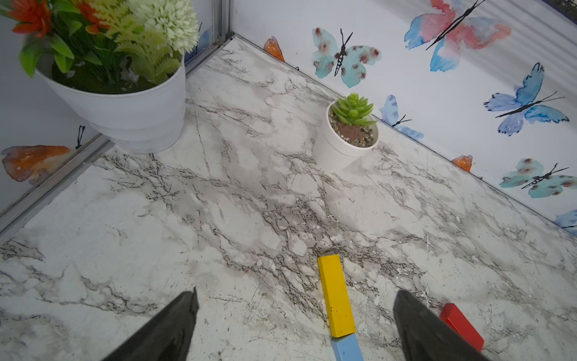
TCP delta to the yellow bar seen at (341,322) (m): right by 0.064, down by 0.175 and forward by 0.092
the small succulent pot seen at (335,153) L/R of the gripper: right
the red block offset from fingertips (m): right by 0.242, down by 0.214 and forward by 0.125
tool tip to the small succulent pot seen at (335,153) along axis (m): 0.241
